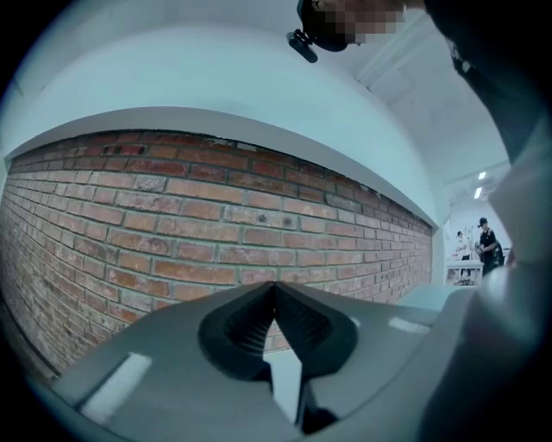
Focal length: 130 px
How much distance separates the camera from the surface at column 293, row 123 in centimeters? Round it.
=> ~30cm
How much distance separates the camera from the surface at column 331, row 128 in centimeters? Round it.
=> ~35cm
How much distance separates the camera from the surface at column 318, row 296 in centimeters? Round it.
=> ~7cm
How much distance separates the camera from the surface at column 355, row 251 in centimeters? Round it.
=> ~48cm
